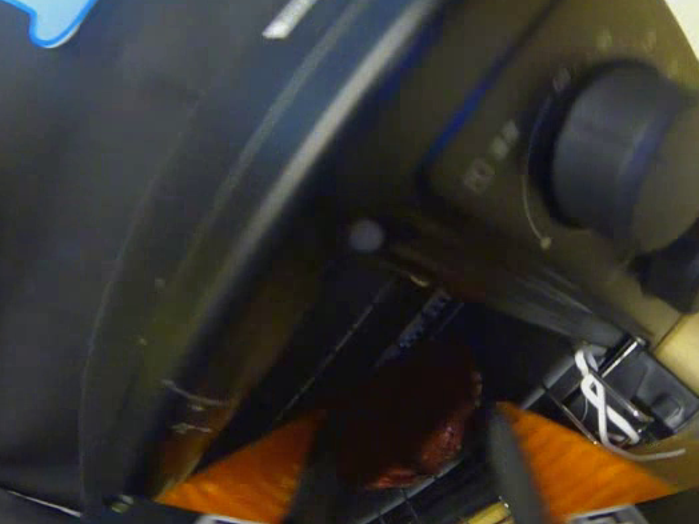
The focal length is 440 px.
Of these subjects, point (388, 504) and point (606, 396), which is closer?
point (606, 396)

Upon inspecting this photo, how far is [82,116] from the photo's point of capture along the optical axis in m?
0.314

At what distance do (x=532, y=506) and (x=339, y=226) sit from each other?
0.084 meters

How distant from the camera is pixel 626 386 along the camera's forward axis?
5.34 inches

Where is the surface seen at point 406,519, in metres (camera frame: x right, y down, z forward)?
(0.024, 0.149, 0.179)

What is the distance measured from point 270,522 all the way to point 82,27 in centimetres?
42.2

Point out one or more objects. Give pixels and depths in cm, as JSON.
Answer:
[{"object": "black electric oven", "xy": [346, 150], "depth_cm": 5.7}]

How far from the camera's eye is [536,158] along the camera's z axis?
0.065m

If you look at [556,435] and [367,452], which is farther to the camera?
[367,452]

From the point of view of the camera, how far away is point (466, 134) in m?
0.060

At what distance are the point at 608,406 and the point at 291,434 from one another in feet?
0.381

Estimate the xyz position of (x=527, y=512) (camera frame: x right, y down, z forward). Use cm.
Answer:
(3.8, 6.7, 7.7)

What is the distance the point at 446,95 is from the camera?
0.056 metres

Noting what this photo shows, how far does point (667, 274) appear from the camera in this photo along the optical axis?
9.6 cm

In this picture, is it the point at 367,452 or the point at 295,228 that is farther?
the point at 367,452

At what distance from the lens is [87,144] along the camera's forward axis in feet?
1.082

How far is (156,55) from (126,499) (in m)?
0.371

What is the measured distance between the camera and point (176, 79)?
323 mm
